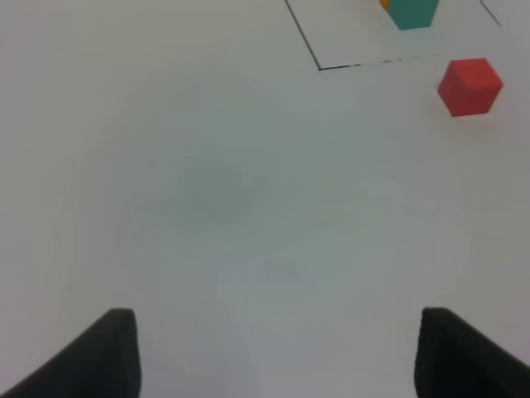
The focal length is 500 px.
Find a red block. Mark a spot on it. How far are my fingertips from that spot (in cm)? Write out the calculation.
Where the fingertips would meet: pixel (283, 324), depth ≈ 12.4 cm
Red block: pixel (469, 87), depth ≈ 46.9 cm
Forward = object depth - fingertip depth = 46.9 - 12.4 = 34.5 cm
Right of the fingertips ≈ 18.2 cm
Down from the fingertips ≈ -13.6 cm
Total distance = √(forward² + right² + down²) = √(34.5² + 18.2² + (-13.6)²) = 41.3 cm
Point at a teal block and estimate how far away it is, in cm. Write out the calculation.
Position in the image: (411, 14)
Edge pixels: (390, 14), (434, 14)
Apparent size = 434 - 390 = 44 px
Actual size ≈ 4.8 cm
Depth = focal length · actual size / apparent size = 500 · 4.8 / 44 = 54.5 cm
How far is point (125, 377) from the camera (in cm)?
11.1
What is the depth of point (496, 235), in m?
0.415
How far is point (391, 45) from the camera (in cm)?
56.0
